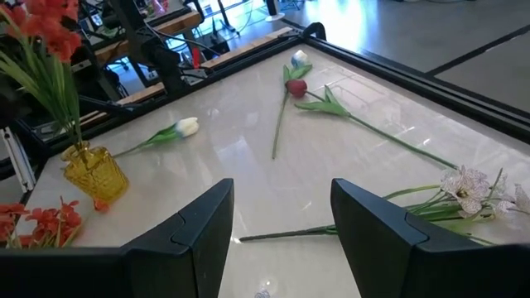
The dark maroon tulip sits 39.7cm from the gripper's fingertips.
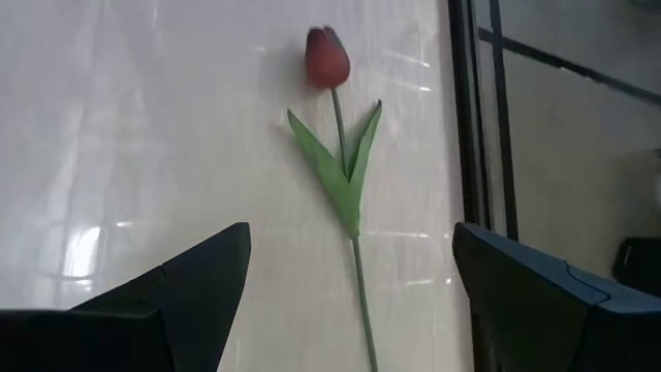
The green flower stem at <336, 99> sits 18.8cm from the gripper's fingertips.
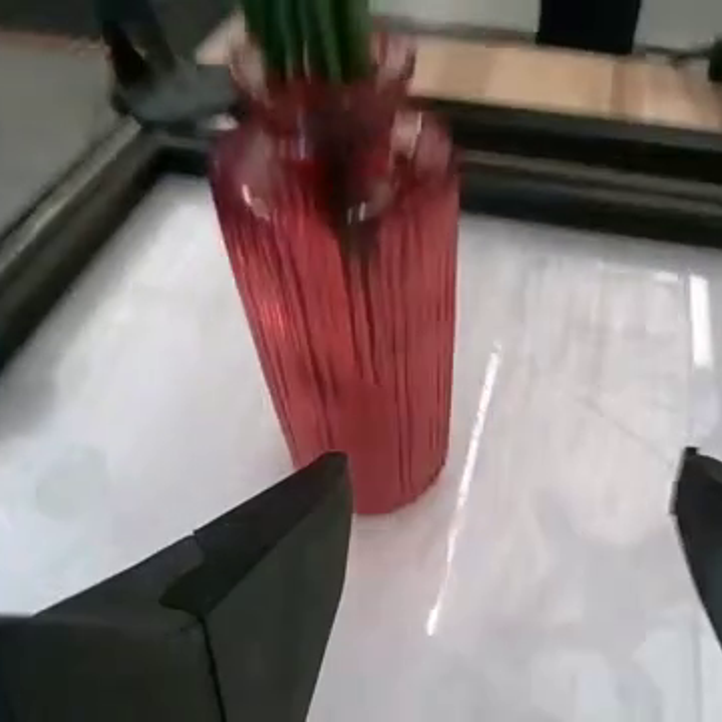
The red vase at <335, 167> sits 6.6cm from the gripper's fingertips.
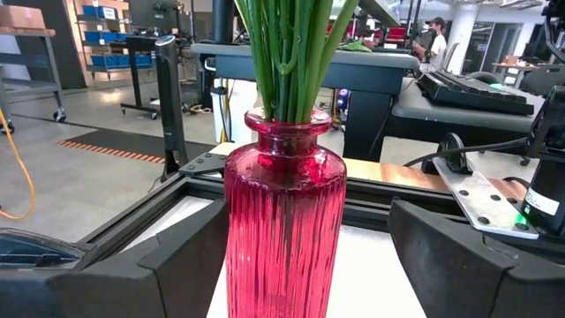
The red vase sits 2.0cm from the gripper's fingertips.
